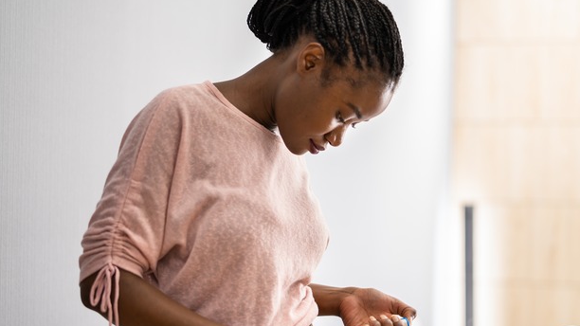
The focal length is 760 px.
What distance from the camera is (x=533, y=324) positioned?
4488 mm

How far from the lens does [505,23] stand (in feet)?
14.9

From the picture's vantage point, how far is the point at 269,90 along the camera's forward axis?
935mm

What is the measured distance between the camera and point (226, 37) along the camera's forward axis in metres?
1.68

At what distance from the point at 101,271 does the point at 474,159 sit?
13.2 ft

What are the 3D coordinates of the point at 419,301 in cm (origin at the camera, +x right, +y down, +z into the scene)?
(65, 70, 379)

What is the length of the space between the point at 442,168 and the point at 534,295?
968 millimetres

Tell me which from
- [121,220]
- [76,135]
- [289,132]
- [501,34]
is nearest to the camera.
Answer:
[121,220]

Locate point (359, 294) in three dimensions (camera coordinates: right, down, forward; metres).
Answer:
(0.10, 0.19, 1.10)

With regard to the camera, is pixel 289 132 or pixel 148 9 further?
pixel 148 9

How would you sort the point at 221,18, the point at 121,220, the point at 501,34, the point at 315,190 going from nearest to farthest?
the point at 121,220 < the point at 221,18 < the point at 315,190 < the point at 501,34

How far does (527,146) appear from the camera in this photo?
14.7 feet

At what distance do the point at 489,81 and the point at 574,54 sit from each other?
1.67 feet

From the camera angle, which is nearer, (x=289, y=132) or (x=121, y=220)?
(x=121, y=220)

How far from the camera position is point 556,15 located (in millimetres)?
4468

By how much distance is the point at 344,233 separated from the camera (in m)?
2.59

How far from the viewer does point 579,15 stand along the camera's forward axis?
4.43m

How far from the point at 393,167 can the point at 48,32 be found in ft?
7.65

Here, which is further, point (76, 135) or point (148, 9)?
point (148, 9)

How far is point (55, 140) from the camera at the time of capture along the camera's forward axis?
3.59 ft

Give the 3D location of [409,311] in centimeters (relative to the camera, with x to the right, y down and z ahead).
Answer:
(17, 20, 104)

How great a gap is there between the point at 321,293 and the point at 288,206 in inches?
8.9

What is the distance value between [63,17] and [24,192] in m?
0.27
